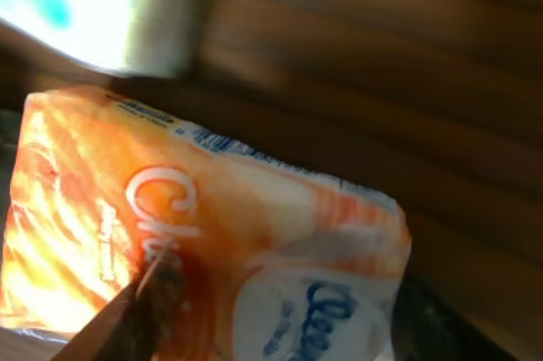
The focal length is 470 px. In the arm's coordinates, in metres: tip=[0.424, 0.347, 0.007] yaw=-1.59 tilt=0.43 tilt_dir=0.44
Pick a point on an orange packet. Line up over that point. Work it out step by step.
Orange packet: pixel (193, 268)
Where the gripper would land: (259, 320)
Gap right in the picture ≈ -0.010 m
Gap up in the picture ≈ 0.013 m
Picture right, in the arm's axes = (cos(yaw), sin(yaw)) = (cos(-1.59), sin(-1.59)) = (-0.019, -1.000)
Picture up, in the arm's axes = (-sin(yaw), cos(yaw)) = (1.000, -0.019)
Move = gap right * picture right + gap up * picture up = -0.010 * (-0.019, -1.000) + 0.013 * (1.000, -0.019) = (0.013, 0.010) m
Target = tip + move = (0.424, 0.347) + (0.013, 0.010) = (0.437, 0.357) m
Length of the move = sqrt(0.013^2 + 0.010^2) = 0.016 m
Lined up already (within 0.02 m)? 0.016 < 0.02, so yes
